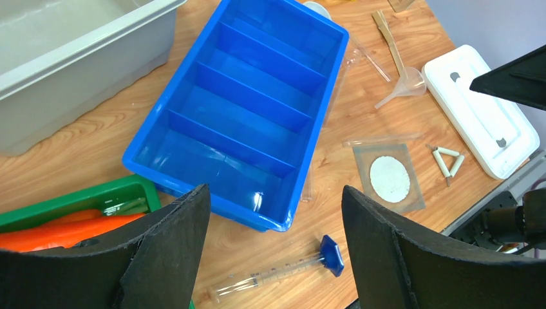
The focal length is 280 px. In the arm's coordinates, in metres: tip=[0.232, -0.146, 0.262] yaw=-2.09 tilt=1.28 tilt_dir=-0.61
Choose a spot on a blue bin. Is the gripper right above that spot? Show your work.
Blue bin: at (217, 143)
Where the gripper would land: (221, 234)
Gap right in the picture ≈ -0.019 m
Gap up in the picture ≈ 0.119 m
Picture right, in the arm's axes = (cos(yaw), sin(yaw)) = (cos(-2.09), sin(-2.09)) = (-0.496, -0.868)
Picture up, in the arm's axes = (-sin(yaw), cos(yaw)) = (0.868, -0.496)
Move = gap right * picture right + gap up * picture up = -0.019 * (-0.496, -0.868) + 0.119 * (0.868, -0.496) = (0.113, -0.043) m
New position = tip + move = (0.232, -0.146) + (0.113, -0.043) = (0.345, -0.189) m
Distance to move = sqrt(0.113^2 + (-0.043)^2) = 0.121 m
Lined up (within 0.02 m)? 0.121 >= 0.02, so no
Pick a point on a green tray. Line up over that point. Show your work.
Green tray: at (131, 188)
Where the gripper would land: (221, 234)
Gap right in the picture ≈ -0.110 m
Gap up in the picture ≈ 0.042 m
Picture right, in the arm's axes = (cos(yaw), sin(yaw)) = (cos(-2.09), sin(-2.09)) = (-0.496, -0.868)
Picture up, in the arm's axes = (-sin(yaw), cos(yaw)) = (0.868, -0.496)
Move = gap right * picture right + gap up * picture up = -0.110 * (-0.496, -0.868) + 0.042 * (0.868, -0.496) = (0.091, 0.075) m
New position = tip + move = (0.232, -0.146) + (0.091, 0.075) = (0.323, -0.071) m
Distance to move = sqrt(0.091^2 + 0.075^2) = 0.118 m
Lined up to begin with (within 0.02 m)? 0.118 >= 0.02, so no
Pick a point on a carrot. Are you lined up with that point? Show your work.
Carrot: at (89, 214)
Where the gripper would land: (221, 234)
Gap right in the picture ≈ -0.150 m
Gap up in the picture ≈ 0.012 m
Picture right, in the arm's axes = (cos(yaw), sin(yaw)) = (cos(-2.09), sin(-2.09)) = (-0.496, -0.868)
Picture up, in the arm's axes = (-sin(yaw), cos(yaw)) = (0.868, -0.496)
Move = gap right * picture right + gap up * picture up = -0.150 * (-0.496, -0.868) + 0.012 * (0.868, -0.496) = (0.085, 0.124) m
New position = tip + move = (0.232, -0.146) + (0.085, 0.124) = (0.317, -0.022) m
Distance to move = sqrt(0.085^2 + 0.124^2) = 0.150 m
Lined up (within 0.02 m)? 0.150 >= 0.02, so no
